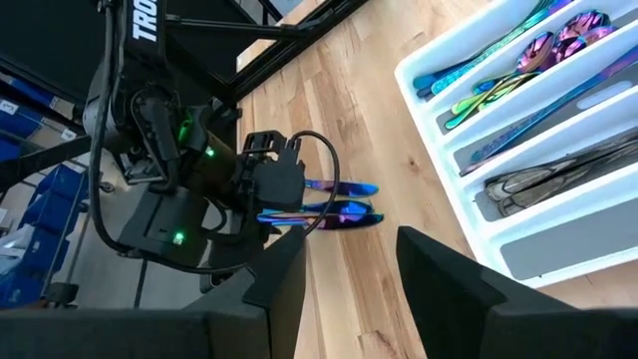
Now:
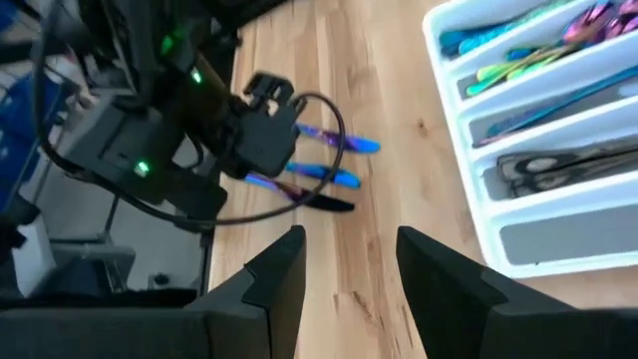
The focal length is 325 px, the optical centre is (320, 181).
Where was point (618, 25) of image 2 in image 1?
[559, 51]
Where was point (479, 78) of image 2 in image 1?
[455, 112]
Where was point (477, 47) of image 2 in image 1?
[447, 86]
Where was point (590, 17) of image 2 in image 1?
[535, 47]
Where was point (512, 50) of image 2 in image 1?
[478, 84]
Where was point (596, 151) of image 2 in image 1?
[570, 162]
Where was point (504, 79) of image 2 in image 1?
[476, 110]
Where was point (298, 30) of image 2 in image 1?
[290, 94]
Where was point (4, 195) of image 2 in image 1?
[37, 288]
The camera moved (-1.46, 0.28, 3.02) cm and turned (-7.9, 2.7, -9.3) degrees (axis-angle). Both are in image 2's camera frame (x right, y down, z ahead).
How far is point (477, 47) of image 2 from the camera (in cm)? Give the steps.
In image 1: (447, 86)
Lens distortion: small
With the camera's turn undone = (447, 86) rotated by (7.9, -2.7, 9.3) degrees = (453, 59)
Parallax in x = 453 - 477 = -24 px
Pixels from centre = 453 - 320 = 133 px
Depth = (focal length * move right - pixels from centre * move ahead) / parallax = (325 * (-1.46) - 133 * 3.02) / (-24) = (-474.5 - 401.66) / (-24) = -876.16 / (-24) = 36.5 cm
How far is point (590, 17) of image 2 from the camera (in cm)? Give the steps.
In image 1: (535, 47)
Lens distortion: small
With the camera's turn undone = (535, 47) rotated by (7.9, -2.7, 9.3) degrees = (549, 34)
Parallax in x = 549 - 590 = -41 px
Pixels from centre = 549 - 320 = 229 px
Depth = (focal length * move right - pixels from centre * move ahead) / parallax = (325 * (-1.46) - 229 * 3.02) / (-41) = (-474.5 - 691.58) / (-41) = -1166.08 / (-41) = 28.4 cm
